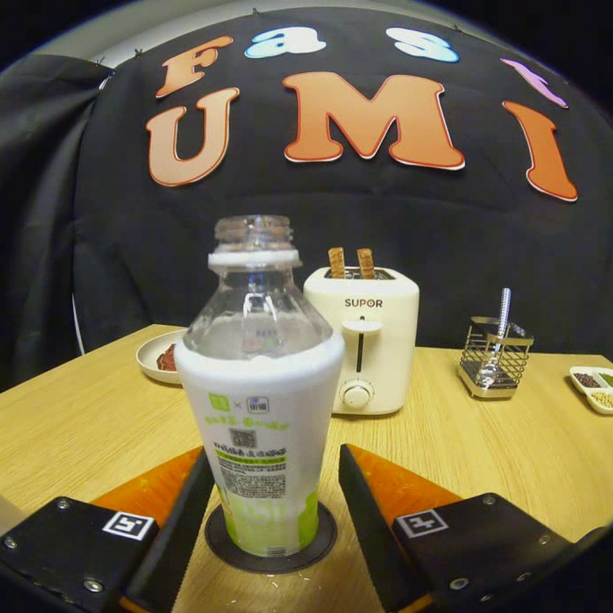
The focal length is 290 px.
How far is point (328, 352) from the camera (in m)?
0.080
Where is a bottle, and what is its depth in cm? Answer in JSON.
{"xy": [259, 351], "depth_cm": 7.5}
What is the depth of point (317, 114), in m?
0.392
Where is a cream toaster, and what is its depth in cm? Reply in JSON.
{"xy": [370, 306], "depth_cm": 23.4}
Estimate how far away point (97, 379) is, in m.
0.365
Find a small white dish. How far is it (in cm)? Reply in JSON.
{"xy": [152, 349], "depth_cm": 45.3}
